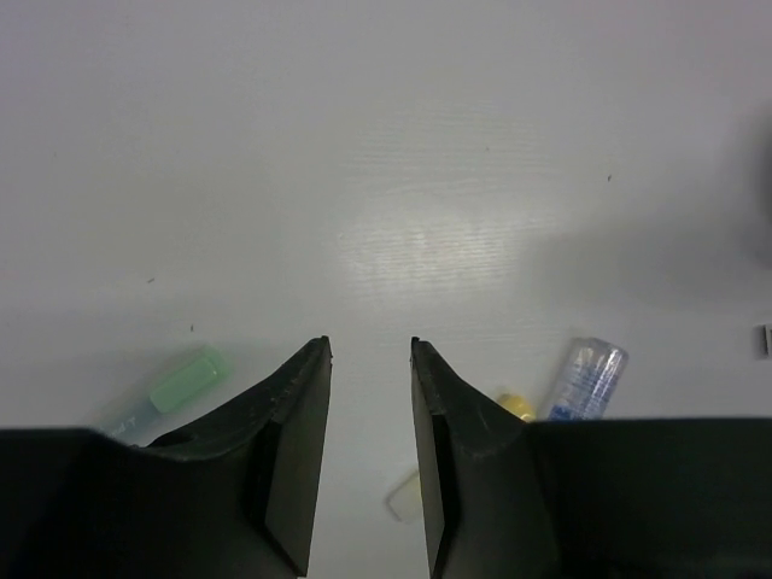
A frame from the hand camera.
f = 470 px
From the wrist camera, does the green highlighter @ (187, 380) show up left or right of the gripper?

Left, as far as I can tell.

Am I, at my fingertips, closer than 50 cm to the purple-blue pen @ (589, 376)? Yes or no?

Yes

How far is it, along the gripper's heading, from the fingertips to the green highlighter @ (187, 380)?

The green highlighter @ (187, 380) is 0.064 m ahead.

